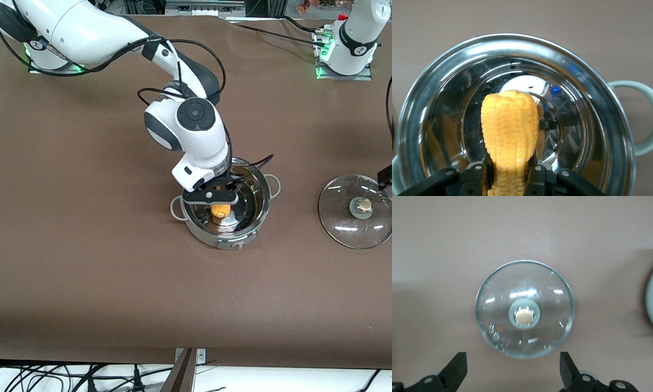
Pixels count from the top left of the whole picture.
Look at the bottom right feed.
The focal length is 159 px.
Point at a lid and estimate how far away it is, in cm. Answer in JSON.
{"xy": [524, 314], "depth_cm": 33.4}
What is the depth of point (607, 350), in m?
0.397
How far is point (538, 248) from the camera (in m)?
0.367
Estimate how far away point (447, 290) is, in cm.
37.5
